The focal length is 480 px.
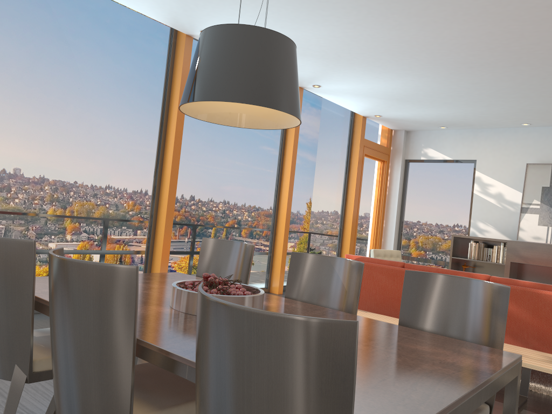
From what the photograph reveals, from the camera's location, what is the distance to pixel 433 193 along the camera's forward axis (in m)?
9.34

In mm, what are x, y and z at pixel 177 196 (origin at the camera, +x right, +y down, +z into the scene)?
(-1199, -77, 5826)

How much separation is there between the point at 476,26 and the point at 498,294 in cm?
333

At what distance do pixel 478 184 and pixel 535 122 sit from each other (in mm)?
1412

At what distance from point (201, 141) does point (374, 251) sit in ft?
9.66

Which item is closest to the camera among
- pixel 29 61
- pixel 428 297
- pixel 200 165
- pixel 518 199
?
pixel 428 297

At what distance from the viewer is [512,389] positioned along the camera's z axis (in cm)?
188

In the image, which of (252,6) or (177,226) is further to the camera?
(177,226)

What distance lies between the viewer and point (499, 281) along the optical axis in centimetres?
395

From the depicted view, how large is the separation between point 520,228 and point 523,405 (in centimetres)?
518

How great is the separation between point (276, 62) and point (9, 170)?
3354 mm

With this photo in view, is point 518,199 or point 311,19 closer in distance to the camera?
point 311,19

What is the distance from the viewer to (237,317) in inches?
39.6

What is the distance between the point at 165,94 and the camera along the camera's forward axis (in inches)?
220

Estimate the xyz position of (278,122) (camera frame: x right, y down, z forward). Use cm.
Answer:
(1, -41, 243)

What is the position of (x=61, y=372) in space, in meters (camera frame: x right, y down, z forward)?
(-0.69, 0.55, 1.55)

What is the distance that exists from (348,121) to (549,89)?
3398 millimetres

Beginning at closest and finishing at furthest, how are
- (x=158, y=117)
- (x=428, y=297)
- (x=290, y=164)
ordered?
(x=428, y=297) → (x=158, y=117) → (x=290, y=164)

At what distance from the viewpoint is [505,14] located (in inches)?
167

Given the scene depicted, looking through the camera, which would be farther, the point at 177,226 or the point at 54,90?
the point at 177,226

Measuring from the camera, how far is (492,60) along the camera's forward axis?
17.5ft

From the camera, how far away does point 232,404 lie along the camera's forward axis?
103 centimetres

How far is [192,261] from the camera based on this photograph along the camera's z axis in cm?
608
